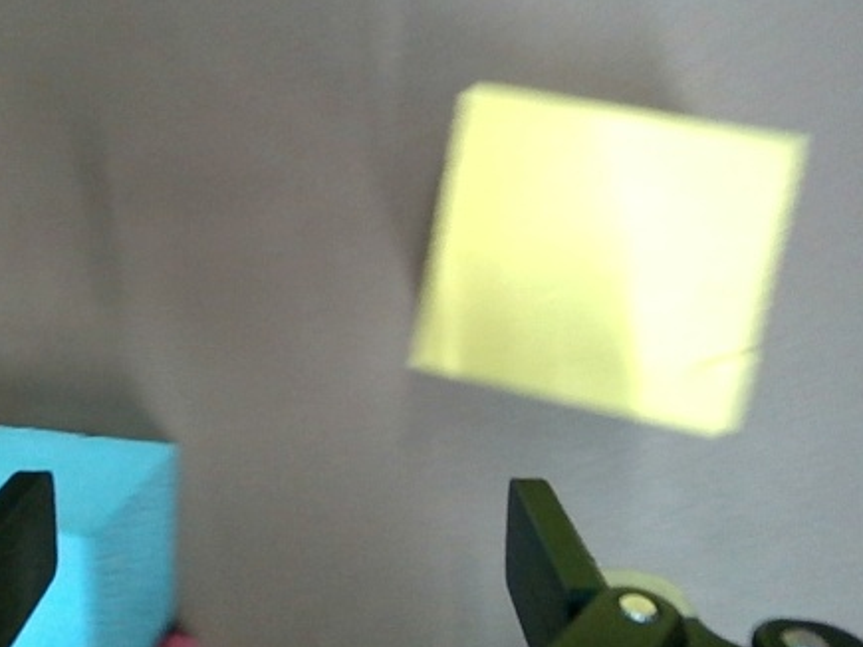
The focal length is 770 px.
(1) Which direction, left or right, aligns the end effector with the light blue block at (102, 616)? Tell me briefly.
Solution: Left, no doubt.
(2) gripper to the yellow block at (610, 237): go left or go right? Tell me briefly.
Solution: Going by the photo, right.
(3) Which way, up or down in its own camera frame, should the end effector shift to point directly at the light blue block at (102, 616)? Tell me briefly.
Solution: Move down in the image.
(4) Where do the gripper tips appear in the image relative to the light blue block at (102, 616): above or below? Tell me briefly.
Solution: The gripper tips appear above the light blue block at (102, 616) in the image.
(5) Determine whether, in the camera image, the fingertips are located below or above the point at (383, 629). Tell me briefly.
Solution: In the camera image, the fingertips are above the point at (383, 629).
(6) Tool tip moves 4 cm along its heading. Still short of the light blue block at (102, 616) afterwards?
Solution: No
